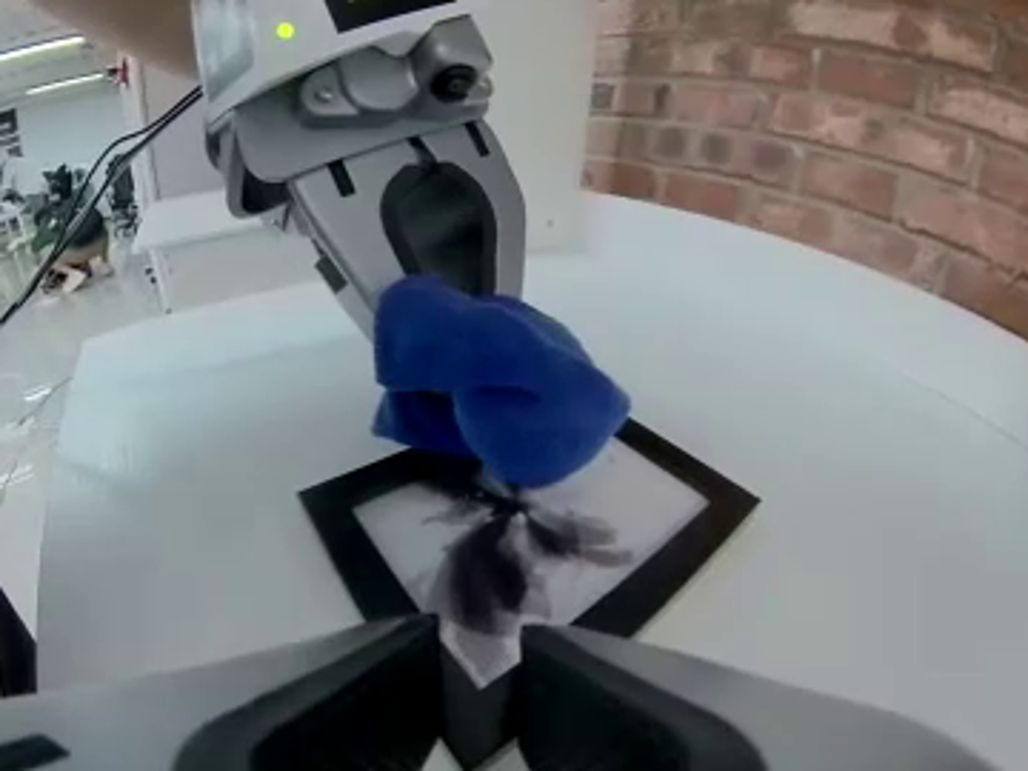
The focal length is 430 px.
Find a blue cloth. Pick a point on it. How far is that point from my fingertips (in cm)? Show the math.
Where the fingertips would meet: at (456, 604), depth: about 10.7 cm
Blue cloth: at (486, 378), depth: about 11.3 cm
Ahead = object depth - fingertip depth = 11.3 - 10.7 = 0.6 cm
Right of the fingertips: about 0.8 cm
Down from the fingertips: about -5.9 cm
Total distance = sqrt(ahead^2 + right^2 + down^2) = sqrt(0.6^2 + 0.8^2 + (-5.9)^2) = 6.0 cm
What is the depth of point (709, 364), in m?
0.295
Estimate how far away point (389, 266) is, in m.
0.145
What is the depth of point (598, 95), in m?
0.545
